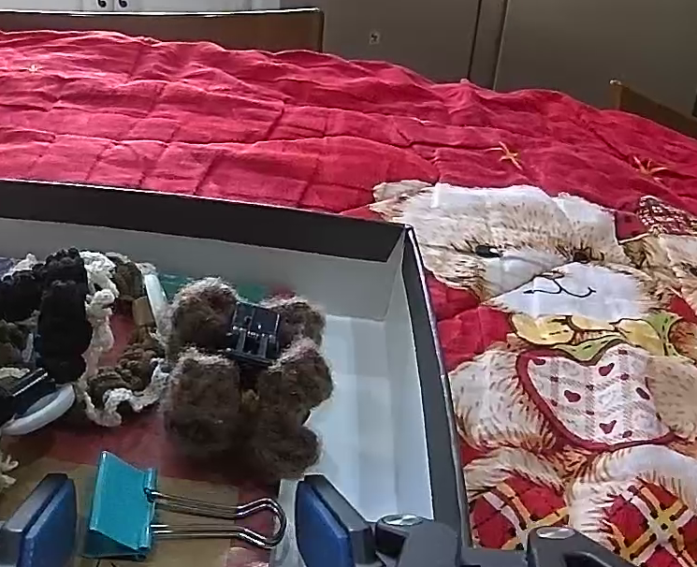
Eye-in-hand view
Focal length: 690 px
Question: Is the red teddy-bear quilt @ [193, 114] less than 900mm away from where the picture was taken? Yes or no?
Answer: Yes

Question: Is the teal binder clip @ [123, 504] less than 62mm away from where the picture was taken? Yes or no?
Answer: No

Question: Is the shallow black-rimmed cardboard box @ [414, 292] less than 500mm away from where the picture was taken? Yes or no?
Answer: Yes

